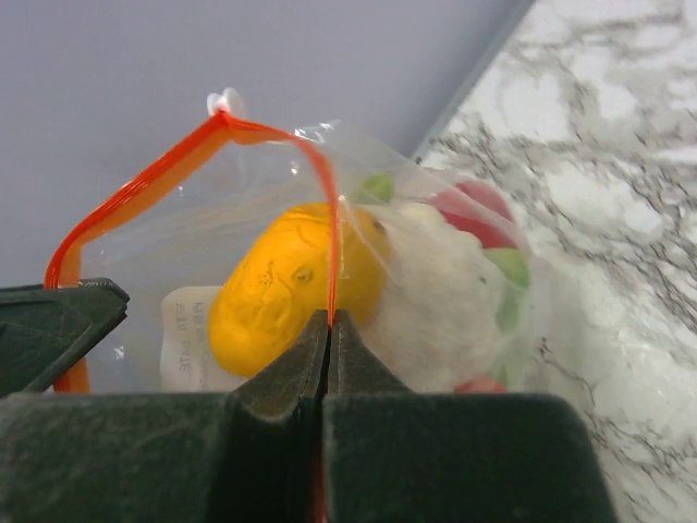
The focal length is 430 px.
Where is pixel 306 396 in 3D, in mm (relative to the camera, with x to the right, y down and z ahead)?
(-8, 23, 76)

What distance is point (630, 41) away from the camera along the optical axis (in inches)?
16.44

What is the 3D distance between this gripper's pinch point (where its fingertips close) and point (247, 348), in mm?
34

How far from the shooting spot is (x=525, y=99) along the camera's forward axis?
0.47 meters

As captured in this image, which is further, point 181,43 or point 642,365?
point 181,43

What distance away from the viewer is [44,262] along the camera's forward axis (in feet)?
1.33

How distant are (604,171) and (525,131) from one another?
0.10m

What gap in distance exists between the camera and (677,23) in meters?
0.40

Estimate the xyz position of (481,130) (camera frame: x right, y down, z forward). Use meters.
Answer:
(0.151, -0.154, 0.492)

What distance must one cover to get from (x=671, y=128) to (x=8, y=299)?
0.47 m

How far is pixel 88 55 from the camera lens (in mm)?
350

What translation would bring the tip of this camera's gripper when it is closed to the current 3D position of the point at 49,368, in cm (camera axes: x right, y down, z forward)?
(-9.4, 1.5, -1.0)

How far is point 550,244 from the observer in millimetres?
399

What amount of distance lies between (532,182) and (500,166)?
4.3 centimetres

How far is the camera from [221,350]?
0.523 feet

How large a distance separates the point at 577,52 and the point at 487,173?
15.7 centimetres

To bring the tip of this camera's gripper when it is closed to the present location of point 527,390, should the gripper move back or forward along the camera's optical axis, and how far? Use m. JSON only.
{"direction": "forward", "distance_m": 0.218}

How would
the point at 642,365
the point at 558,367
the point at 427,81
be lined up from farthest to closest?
the point at 427,81
the point at 558,367
the point at 642,365

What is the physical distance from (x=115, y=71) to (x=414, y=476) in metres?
0.43

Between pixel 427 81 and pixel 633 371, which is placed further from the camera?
pixel 427 81

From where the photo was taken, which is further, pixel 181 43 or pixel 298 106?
pixel 298 106

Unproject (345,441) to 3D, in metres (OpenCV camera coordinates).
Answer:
(0.000, 0.013, 0.032)

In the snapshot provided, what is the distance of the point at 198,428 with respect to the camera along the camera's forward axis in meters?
0.03

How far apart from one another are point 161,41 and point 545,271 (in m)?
0.40

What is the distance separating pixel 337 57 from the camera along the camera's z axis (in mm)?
467

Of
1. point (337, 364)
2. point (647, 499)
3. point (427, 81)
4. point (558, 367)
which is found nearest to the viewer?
point (337, 364)

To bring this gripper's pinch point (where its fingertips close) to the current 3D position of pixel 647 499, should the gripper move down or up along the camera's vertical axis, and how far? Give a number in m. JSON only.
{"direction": "down", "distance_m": 0.145}
